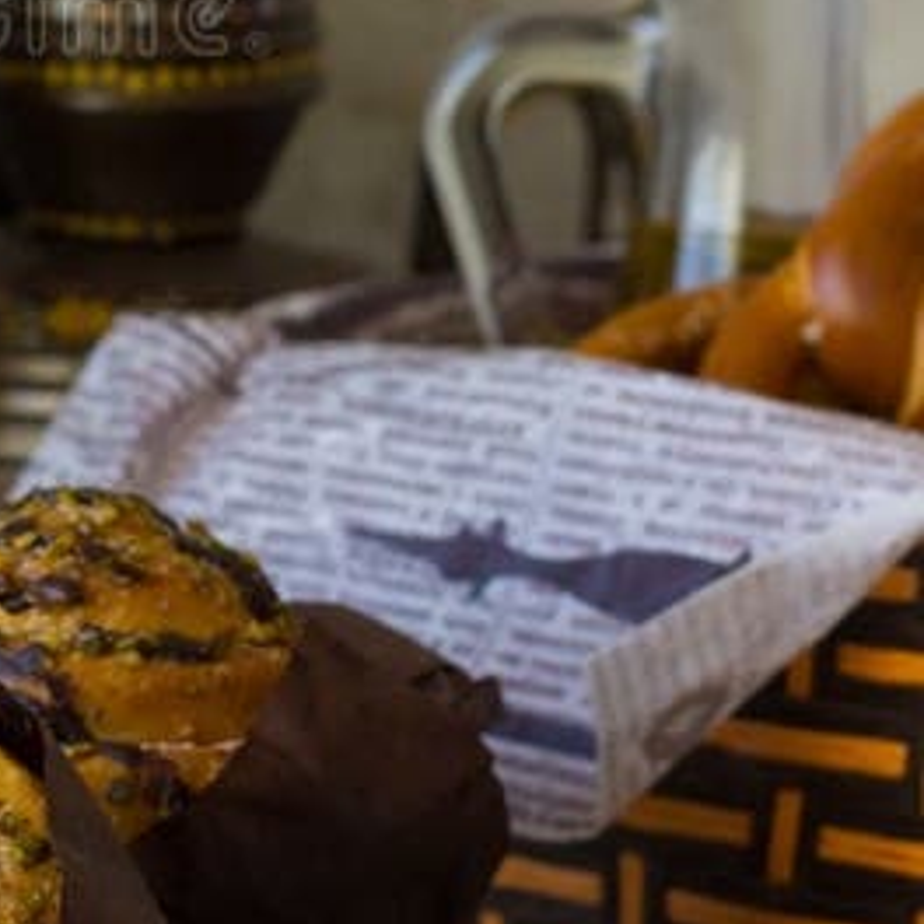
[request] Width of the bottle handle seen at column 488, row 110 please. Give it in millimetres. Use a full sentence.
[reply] For the bottle handle seen at column 488, row 110, the width is 31 millimetres.
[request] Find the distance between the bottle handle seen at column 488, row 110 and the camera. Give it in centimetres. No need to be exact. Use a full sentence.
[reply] The distance between the lens and the bottle handle seen at column 488, row 110 is 92 centimetres.
